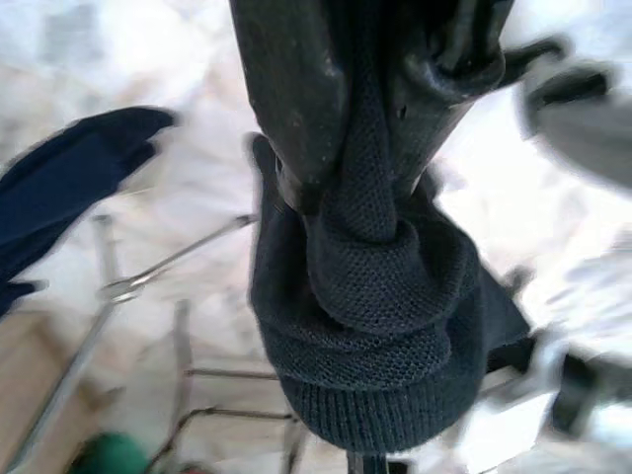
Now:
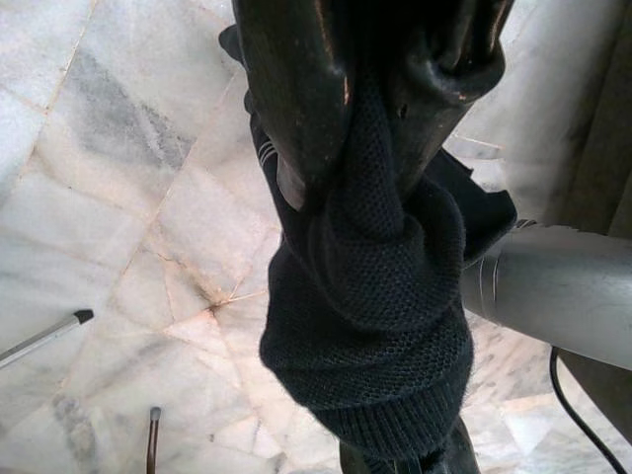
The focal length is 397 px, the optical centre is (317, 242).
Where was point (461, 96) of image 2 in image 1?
on the gripper
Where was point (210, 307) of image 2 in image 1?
hidden
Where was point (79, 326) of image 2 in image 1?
[243, 228]
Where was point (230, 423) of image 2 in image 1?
hidden
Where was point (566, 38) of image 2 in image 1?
out of view
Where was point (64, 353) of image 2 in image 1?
[232, 250]
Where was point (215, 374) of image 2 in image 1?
hidden
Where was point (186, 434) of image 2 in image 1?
hidden
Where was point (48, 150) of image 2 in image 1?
[221, 74]
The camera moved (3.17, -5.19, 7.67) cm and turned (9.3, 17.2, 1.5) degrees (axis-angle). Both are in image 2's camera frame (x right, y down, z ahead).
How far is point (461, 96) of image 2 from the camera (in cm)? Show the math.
Match in image 1: it moves with the camera, so can't triangulate
Estimated depth ≈ 5.6 cm
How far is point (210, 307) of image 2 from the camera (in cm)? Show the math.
Match in image 1: hidden, so can't triangulate
Estimated depth ≈ 95.9 cm
